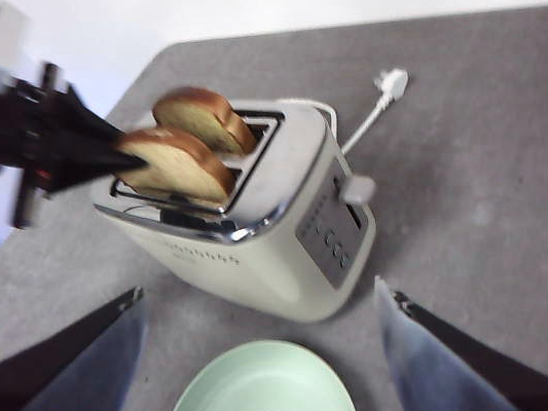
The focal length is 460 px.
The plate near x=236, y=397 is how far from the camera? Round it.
46 cm
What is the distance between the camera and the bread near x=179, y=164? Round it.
38 cm
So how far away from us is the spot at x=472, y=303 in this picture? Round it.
43 cm
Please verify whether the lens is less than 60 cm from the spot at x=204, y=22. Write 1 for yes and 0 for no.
0
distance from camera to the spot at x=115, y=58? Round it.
123 cm
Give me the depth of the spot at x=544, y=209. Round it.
46 cm
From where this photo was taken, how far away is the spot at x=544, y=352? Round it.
39 cm
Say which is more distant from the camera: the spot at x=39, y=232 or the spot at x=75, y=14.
the spot at x=75, y=14
